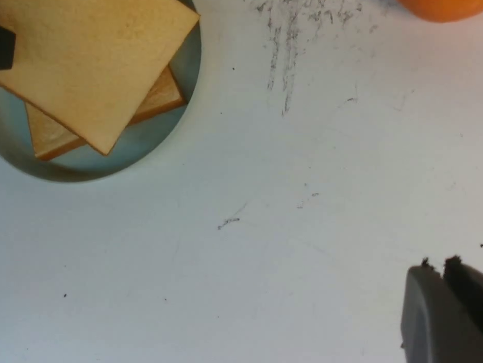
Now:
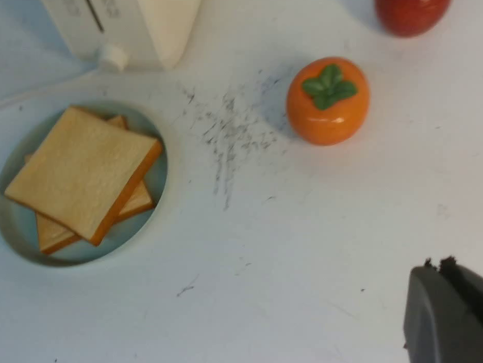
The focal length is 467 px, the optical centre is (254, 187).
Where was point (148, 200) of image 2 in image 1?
[176, 95]
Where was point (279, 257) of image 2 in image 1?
[357, 187]
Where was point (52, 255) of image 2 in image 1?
[51, 161]
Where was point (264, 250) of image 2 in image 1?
[337, 176]
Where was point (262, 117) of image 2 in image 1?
out of view
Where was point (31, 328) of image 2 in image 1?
[33, 254]
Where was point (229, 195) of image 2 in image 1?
[289, 93]
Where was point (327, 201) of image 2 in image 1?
[433, 109]
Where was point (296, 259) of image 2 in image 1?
[382, 192]
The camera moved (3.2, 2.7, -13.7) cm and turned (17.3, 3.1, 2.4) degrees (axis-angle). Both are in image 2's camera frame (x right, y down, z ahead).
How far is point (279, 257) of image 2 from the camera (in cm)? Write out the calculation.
Same point in image 1: (357, 187)
Lens distortion: small
Corrected for the turn = (357, 187) rotated by (-17.3, -3.1, -2.4) degrees = (338, 328)
Shift in y = 328 - 257 = 71 px
Pixels from centre = 328 - 187 = 141 px
Depth = (focal length · move down - pixels from centre · move ahead) / shift = (467 · 2.7 - 141 · (-13.7)) / 71 = (1260.9 - (-1931.7)) / 71 = 3192.6 / 71 = 45.0 cm
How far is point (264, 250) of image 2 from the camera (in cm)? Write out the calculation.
Same point in image 1: (337, 176)
Lens distortion: small
Corrected for the turn = (337, 176) rotated by (-17.3, -3.1, -2.4) degrees = (316, 317)
Shift in y = 317 - 250 = 67 px
Pixels from centre = 317 - 187 = 130 px
Depth = (focal length · move down - pixels from centre · move ahead) / shift = (467 · 2.7 - 130 · (-13.7)) / 67 = (1260.9 - (-1781)) / 67 = 3041.9 / 67 = 45.4 cm
